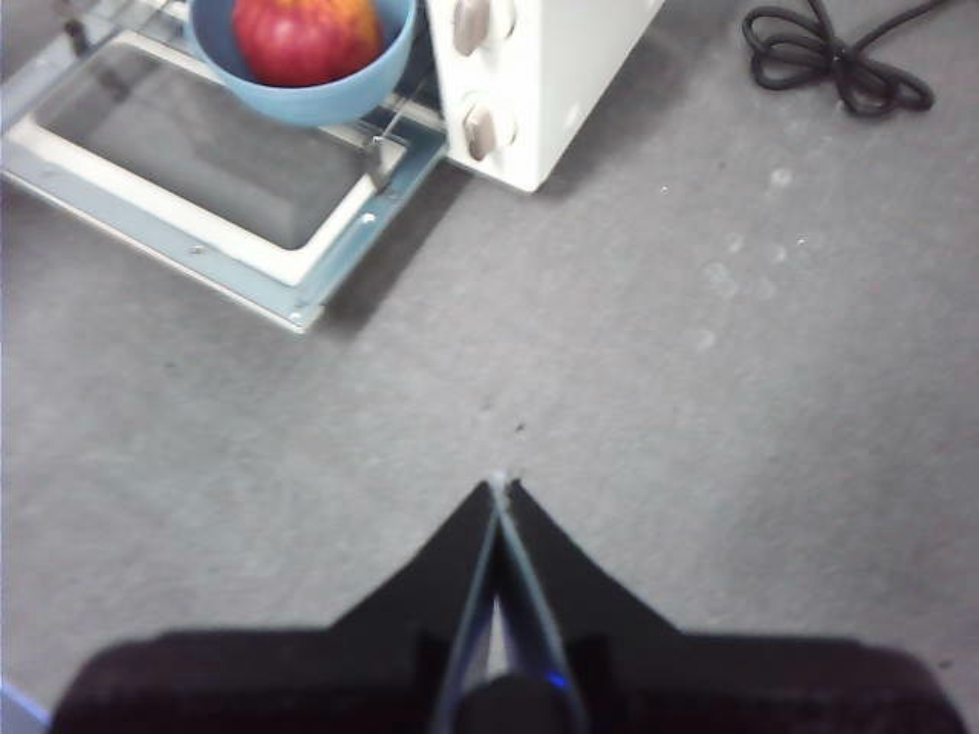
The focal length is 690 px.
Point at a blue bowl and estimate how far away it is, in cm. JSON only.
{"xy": [334, 103], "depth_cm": 35.1}
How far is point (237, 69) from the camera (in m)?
0.36
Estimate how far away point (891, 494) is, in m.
0.39
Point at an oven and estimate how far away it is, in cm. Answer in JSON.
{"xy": [124, 130], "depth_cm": 50.5}
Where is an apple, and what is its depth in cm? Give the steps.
Location: (294, 42)
Edge pixels: (237, 43), (381, 43)
Size in the image = 381 - 237 = 144 px
Real size ~ 7.3 cm
Depth = focal length * real size / size in the image = 690 * 7.3 / 144 = 35.0 cm
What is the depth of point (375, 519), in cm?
38.7
